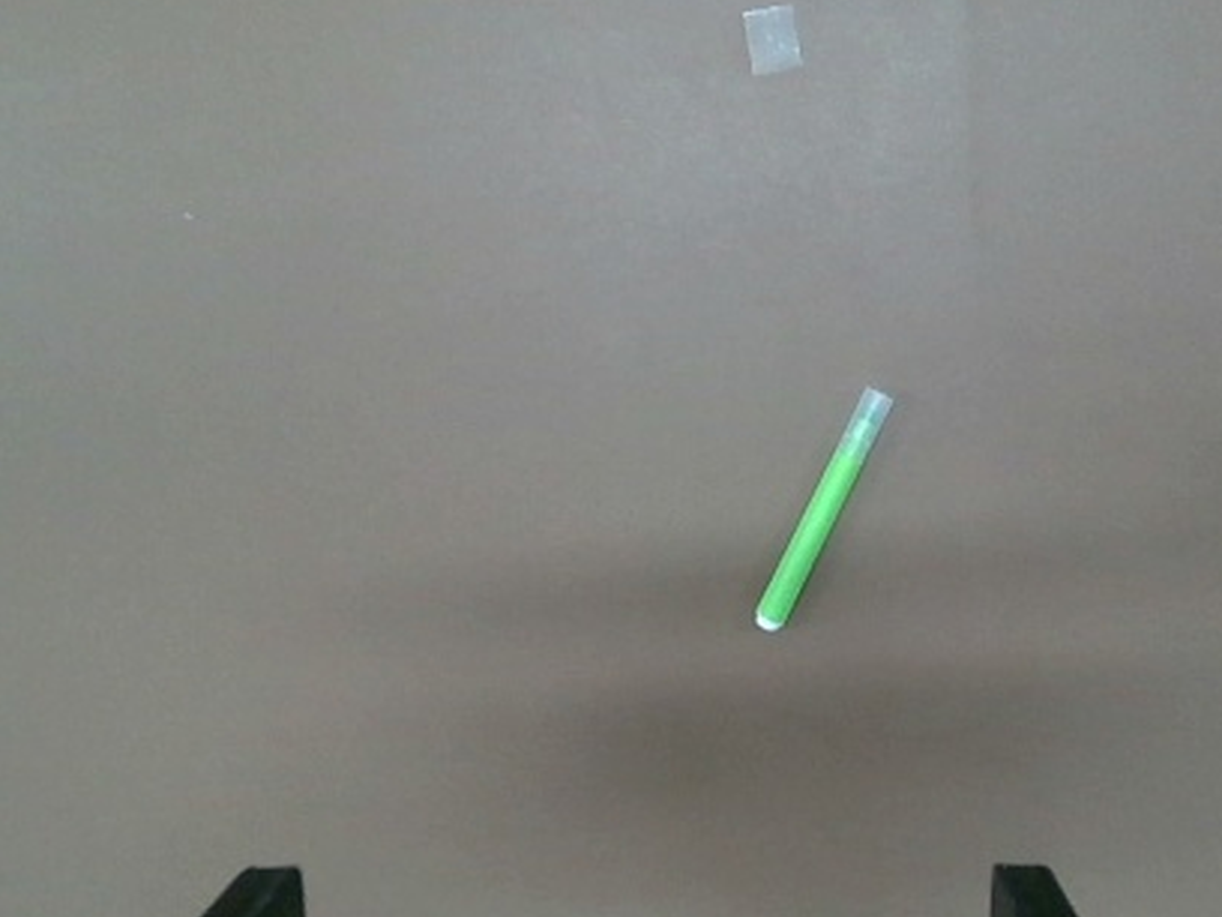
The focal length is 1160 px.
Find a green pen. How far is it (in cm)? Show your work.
Location: (840, 480)
Endpoints: (764, 627), (881, 394)
Apparent size = √((881 − 764)² + (627 − 394)²) = 261 px
True size ≈ 13.0 cm
Distance = focal length × true size ÷ apparent size = 1160 × 13.0 ÷ 261 = 57.8 cm
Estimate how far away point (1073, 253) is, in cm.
55.7
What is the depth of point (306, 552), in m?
0.60
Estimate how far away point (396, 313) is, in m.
0.58
